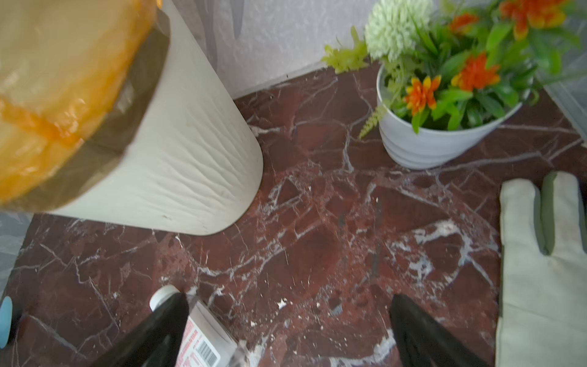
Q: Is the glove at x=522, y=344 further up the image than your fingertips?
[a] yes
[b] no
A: [b]
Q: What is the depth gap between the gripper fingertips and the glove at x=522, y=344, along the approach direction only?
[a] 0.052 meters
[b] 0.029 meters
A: [a]
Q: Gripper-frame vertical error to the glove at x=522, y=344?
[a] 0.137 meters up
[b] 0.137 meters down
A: [b]
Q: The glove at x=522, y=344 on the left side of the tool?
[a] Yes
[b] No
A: [b]
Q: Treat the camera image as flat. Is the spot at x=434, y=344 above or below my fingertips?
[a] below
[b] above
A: [a]
